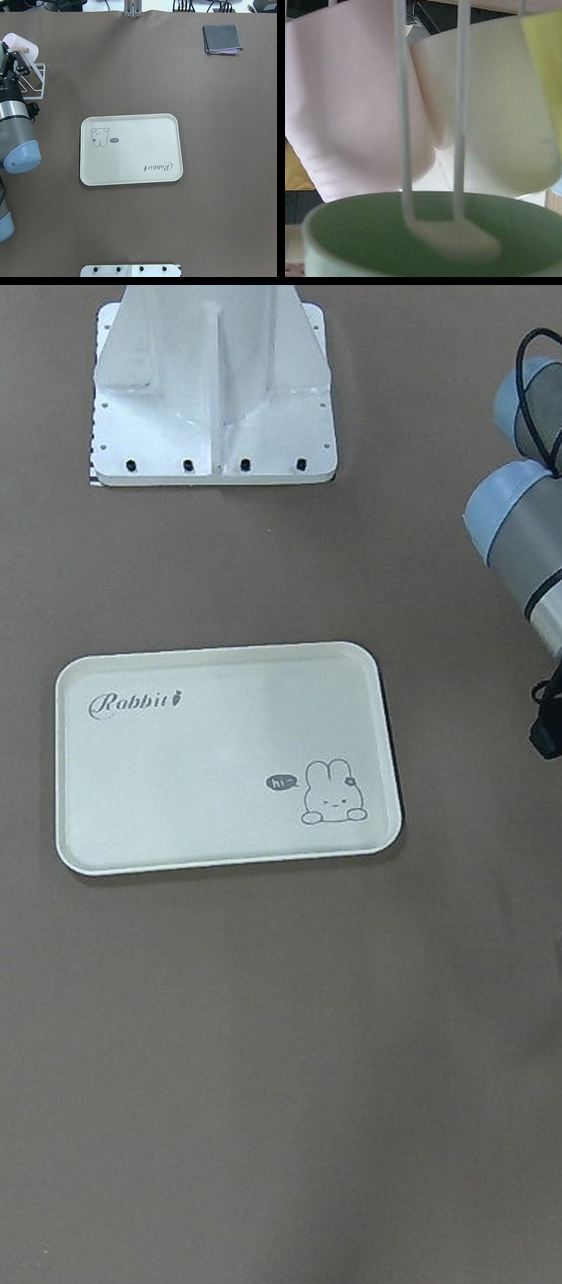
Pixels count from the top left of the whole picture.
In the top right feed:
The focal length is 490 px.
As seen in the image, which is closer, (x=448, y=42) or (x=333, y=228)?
(x=333, y=228)

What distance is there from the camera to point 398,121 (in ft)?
0.661

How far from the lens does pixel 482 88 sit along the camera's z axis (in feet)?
0.715

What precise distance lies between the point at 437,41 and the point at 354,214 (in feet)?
0.305

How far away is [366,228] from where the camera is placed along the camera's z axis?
0.548 ft

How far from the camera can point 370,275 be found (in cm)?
11.1

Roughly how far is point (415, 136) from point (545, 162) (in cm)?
6.0

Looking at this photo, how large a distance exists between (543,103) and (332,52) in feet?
0.312

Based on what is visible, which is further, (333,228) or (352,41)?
(352,41)

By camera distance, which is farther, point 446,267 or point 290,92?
point 290,92

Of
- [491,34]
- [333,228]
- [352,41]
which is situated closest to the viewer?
[333,228]

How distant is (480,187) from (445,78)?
0.174 feet

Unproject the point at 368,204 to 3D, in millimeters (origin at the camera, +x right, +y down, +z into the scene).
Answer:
(-19, 23, 169)

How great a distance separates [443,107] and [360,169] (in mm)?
49

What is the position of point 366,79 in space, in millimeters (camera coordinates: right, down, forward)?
(-23, -24, 197)

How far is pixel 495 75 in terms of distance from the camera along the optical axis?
0.713 ft

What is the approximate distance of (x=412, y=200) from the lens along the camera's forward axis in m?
0.174

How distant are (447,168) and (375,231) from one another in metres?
0.078

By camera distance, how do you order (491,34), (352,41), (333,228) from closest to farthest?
(333,228)
(352,41)
(491,34)

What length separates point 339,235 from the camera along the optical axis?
0.159m

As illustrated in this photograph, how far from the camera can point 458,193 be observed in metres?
0.174

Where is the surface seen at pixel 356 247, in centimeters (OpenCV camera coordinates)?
(-2.2, 3.6, 16.3)

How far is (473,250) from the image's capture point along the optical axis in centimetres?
16.4
